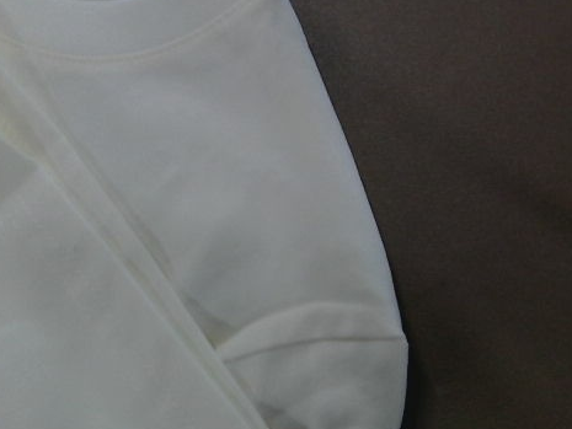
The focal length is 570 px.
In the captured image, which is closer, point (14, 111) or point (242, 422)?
point (242, 422)

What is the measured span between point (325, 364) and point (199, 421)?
4.0 cm

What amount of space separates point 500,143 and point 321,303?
69mm

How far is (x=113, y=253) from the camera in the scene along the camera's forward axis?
180 millimetres

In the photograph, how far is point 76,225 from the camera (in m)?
0.183

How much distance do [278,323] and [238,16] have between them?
9.8 centimetres

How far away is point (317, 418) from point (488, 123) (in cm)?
9.8

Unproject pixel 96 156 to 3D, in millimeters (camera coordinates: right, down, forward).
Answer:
(-62, -19, 186)

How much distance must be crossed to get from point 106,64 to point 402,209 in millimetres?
109

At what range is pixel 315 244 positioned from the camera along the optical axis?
0.168 m

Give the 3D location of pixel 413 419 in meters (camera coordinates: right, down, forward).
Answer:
(0.036, 0.057, 0.160)

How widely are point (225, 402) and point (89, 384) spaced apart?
0.143ft

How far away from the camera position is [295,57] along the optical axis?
0.176 meters

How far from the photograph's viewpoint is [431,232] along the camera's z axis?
16.5 centimetres

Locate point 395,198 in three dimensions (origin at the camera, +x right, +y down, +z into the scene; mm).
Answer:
(32, -5, 168)

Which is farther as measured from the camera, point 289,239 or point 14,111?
point 14,111

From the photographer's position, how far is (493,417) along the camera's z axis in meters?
0.156

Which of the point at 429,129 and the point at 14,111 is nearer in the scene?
the point at 429,129

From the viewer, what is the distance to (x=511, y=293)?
15.9 cm

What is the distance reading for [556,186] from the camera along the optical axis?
6.31 inches

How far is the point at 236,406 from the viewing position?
16.5cm
